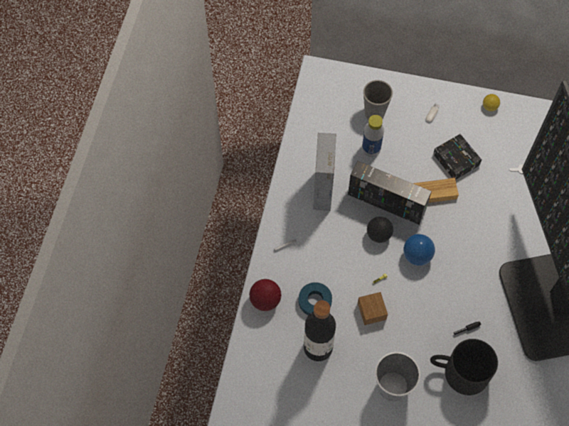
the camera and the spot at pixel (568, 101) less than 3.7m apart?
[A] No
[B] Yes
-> [B]
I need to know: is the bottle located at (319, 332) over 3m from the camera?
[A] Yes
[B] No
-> [B]
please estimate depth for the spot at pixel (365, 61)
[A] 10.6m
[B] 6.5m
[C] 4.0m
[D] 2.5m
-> [D]
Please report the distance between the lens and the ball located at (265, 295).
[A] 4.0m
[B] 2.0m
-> [B]
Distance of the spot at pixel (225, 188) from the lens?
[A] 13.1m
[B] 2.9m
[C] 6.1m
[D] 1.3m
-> [B]
